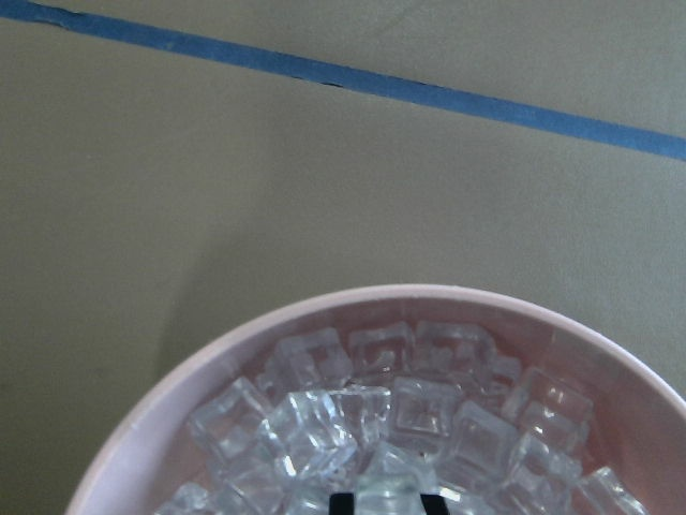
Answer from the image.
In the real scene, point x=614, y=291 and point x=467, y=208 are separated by 7.9 cm, point to point.
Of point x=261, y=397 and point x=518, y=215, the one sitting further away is point x=518, y=215.
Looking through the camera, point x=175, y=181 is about 22.9 cm away.
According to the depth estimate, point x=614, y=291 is 23.2 cm from the camera.
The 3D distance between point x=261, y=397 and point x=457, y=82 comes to 16.5 cm.
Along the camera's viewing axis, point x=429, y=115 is 23.1 cm out.
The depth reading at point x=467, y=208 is 23.1 cm.
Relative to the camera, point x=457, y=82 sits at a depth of 23.2 cm.
